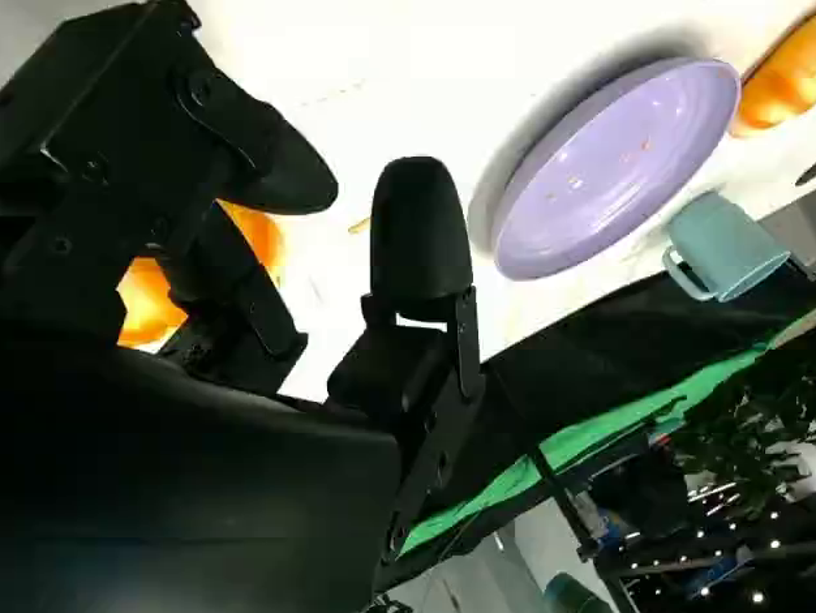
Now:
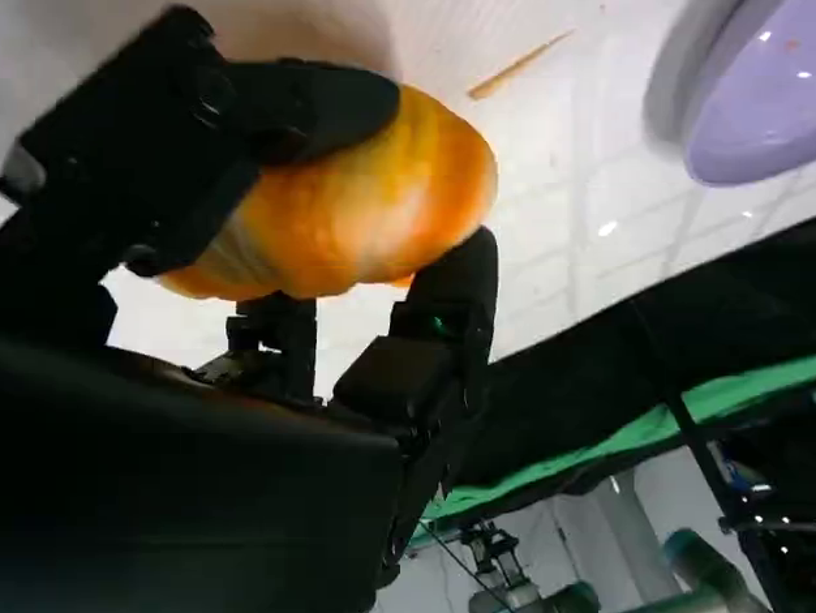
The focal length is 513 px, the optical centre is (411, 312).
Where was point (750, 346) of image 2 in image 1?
[585, 399]
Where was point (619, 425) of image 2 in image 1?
[491, 479]
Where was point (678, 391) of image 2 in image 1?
[536, 443]
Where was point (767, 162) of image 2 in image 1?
[553, 262]
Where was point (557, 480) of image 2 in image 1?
[444, 539]
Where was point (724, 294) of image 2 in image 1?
[562, 357]
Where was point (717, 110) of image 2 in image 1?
[513, 232]
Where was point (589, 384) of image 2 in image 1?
[462, 444]
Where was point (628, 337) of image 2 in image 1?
[491, 399]
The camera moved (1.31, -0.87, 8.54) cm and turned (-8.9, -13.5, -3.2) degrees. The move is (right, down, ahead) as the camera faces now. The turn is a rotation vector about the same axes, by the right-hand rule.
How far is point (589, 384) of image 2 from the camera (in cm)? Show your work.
Same point in image 1: (462, 444)
Lens distortion: small
Corrected for the turn = (462, 444) rotated by (8.9, 13.5, 3.2) degrees = (581, 372)
Shift in y = 372 - 384 = -12 px
Pixels from centre = 372 - 312 = 60 px
Depth = (focal length * move down - pixels from centre * move ahead) / shift = (513 * (-0.87) - 60 * 8.54) / (-12) = (-446.31 - 512.4) / (-12) = -958.71 / (-12) = 79.9 cm
